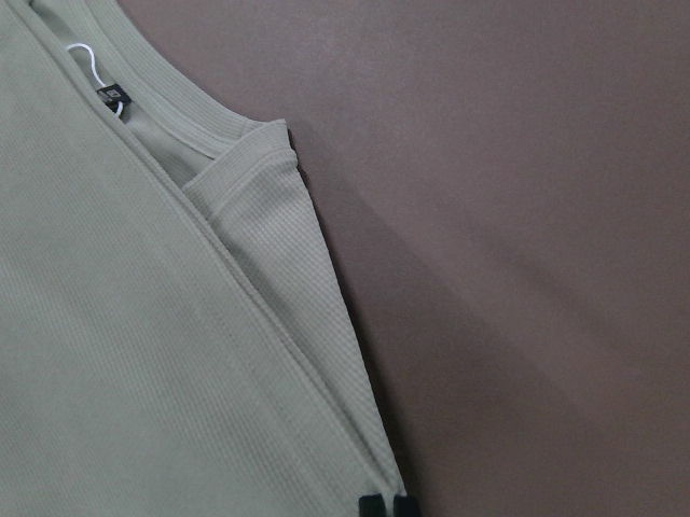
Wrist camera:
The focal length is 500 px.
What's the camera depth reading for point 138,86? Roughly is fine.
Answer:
Roughly 10 inches
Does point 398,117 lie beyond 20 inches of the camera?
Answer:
Nope
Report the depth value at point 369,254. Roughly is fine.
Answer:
Roughly 9 inches
